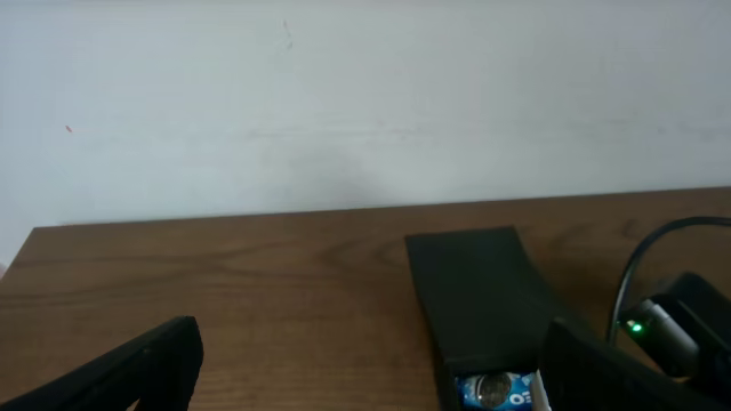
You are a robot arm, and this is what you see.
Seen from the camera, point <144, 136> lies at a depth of 59.6 cm.
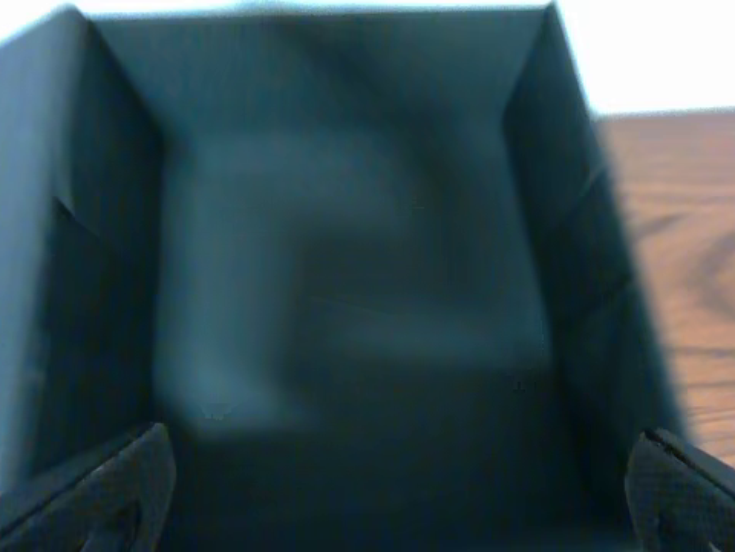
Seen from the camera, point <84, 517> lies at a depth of 7.3 cm.
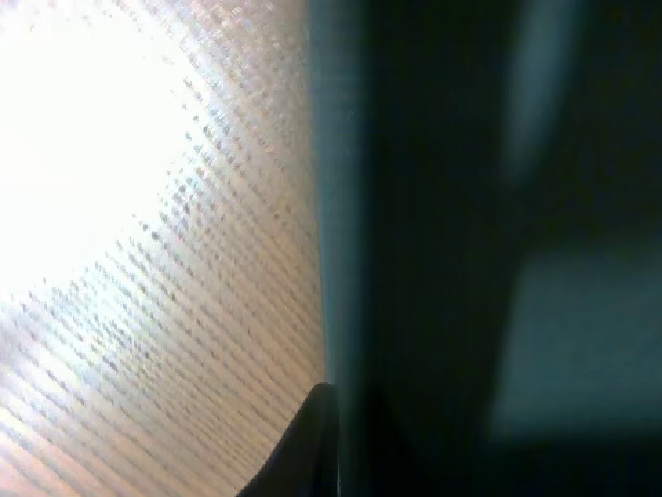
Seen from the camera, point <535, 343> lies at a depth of 13.5 cm.
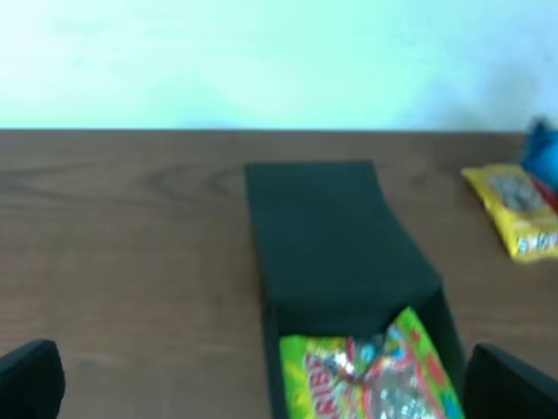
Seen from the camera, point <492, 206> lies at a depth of 64.3 cm.
